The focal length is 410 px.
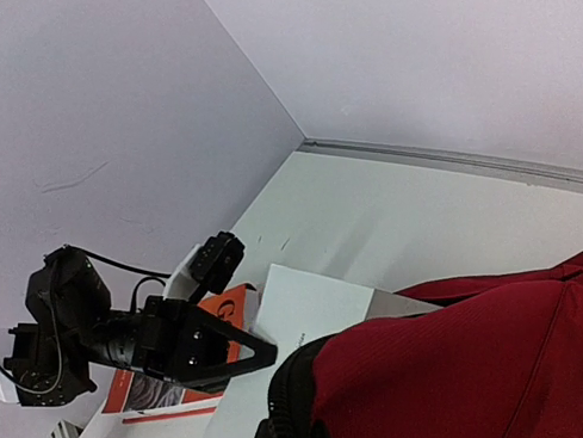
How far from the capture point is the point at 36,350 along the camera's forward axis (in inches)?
12.74

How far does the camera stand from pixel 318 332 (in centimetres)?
29.2

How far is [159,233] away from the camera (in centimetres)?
69.2

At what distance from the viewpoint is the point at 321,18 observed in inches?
20.88

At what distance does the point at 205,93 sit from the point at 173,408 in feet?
1.69

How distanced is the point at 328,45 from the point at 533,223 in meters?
0.38

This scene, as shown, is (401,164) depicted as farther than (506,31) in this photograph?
Yes

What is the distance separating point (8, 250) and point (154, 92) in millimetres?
347

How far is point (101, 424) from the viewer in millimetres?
606

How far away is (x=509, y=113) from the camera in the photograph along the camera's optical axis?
45.3 cm

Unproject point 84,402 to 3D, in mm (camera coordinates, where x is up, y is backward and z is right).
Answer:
(-339, -647, -389)

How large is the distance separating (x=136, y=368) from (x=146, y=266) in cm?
42.6

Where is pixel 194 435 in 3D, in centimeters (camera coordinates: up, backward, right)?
(-29.0, -49.2, -13.2)

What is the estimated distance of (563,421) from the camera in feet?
0.71

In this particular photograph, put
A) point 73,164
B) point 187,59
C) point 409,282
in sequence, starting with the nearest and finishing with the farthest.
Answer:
point 409,282
point 73,164
point 187,59

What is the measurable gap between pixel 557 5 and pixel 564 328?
0.29 metres

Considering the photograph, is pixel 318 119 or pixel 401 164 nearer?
pixel 401 164

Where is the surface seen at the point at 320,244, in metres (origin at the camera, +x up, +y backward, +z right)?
(-0.037, -0.601, 0.042)

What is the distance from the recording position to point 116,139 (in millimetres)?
613

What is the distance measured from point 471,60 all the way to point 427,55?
0.06 m

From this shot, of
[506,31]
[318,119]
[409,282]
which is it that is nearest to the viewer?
[506,31]

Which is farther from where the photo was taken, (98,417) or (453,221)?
(98,417)

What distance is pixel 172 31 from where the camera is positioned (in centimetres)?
63.0
